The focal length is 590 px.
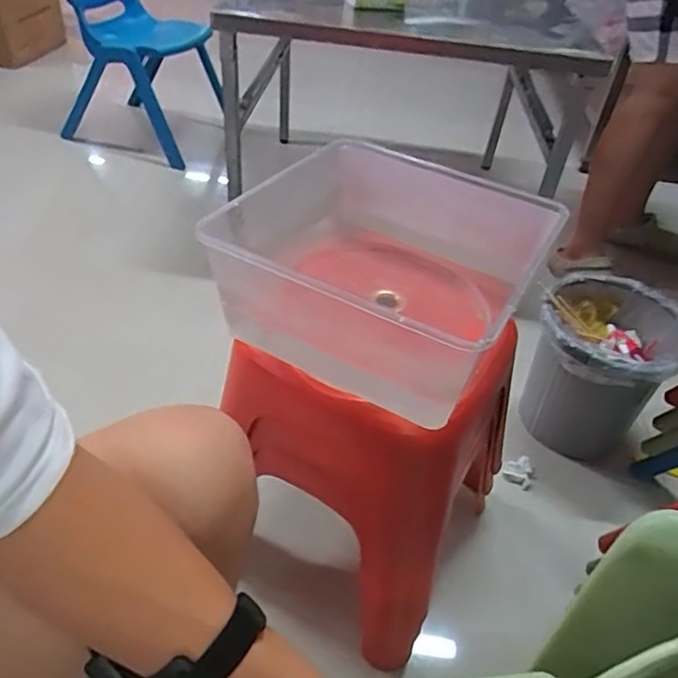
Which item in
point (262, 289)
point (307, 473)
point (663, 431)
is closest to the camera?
point (262, 289)

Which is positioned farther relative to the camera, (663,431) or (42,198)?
(42,198)

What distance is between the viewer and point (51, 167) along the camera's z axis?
1.999 m

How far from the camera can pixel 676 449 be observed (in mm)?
1039

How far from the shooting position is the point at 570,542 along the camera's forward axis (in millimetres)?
963

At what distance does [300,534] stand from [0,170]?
1.807 metres

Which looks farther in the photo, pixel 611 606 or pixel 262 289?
pixel 262 289

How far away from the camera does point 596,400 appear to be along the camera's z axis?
1.086 m

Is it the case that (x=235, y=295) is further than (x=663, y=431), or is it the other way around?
(x=663, y=431)

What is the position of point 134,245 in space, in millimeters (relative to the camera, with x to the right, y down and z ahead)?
(-630, -289, 1831)

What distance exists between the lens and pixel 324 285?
50.7 cm

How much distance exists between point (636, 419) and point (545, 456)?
0.178 meters

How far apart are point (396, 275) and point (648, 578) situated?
437 millimetres

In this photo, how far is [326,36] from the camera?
110.3 centimetres

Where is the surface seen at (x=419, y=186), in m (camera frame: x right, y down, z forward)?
(0.098, -0.186, 0.720)

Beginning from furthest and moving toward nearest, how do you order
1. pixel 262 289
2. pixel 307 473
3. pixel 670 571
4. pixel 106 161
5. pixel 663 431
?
pixel 106 161
pixel 663 431
pixel 307 473
pixel 262 289
pixel 670 571

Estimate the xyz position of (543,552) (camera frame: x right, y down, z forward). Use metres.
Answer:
(0.330, 0.345, 0.962)

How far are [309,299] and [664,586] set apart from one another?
0.331 meters

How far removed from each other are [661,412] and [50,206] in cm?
184.9

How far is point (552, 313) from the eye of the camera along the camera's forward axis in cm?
100.2

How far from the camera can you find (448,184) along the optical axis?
70.3cm

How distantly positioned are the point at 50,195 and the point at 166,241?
496mm

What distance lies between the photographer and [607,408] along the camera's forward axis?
3.548ft
